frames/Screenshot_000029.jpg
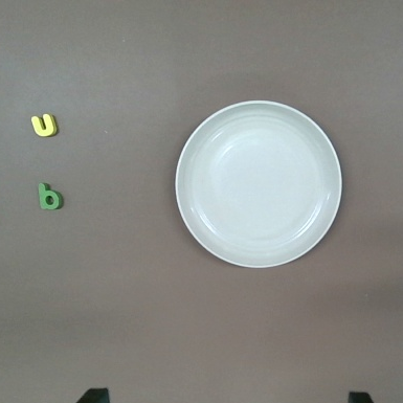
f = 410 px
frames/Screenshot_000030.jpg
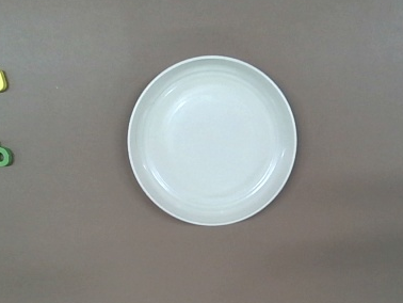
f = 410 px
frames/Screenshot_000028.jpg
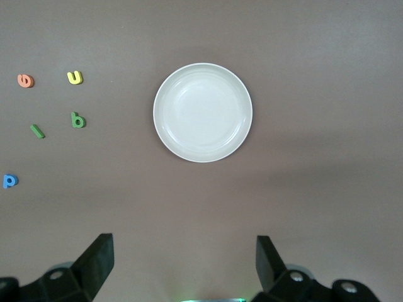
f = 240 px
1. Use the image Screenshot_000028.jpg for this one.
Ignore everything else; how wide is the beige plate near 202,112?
201mm or so.
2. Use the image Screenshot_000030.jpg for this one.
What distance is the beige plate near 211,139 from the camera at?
Roughly 504mm.
